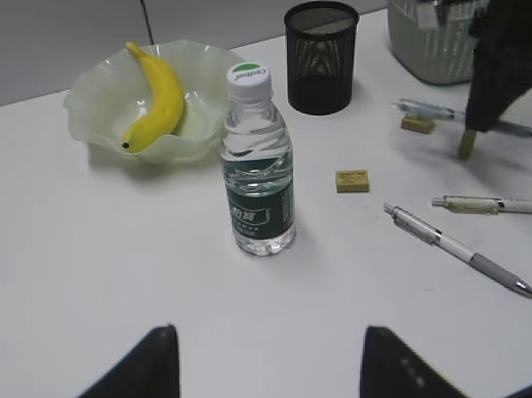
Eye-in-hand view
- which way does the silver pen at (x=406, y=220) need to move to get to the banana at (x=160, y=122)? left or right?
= left
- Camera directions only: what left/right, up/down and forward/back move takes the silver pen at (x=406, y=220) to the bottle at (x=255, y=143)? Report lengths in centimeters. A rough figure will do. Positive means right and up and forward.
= -14, 6, -9
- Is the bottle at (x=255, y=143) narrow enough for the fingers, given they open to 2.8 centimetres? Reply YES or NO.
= NO
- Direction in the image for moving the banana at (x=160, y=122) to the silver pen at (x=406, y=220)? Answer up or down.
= down
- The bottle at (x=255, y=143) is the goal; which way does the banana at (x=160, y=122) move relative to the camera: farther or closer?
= closer
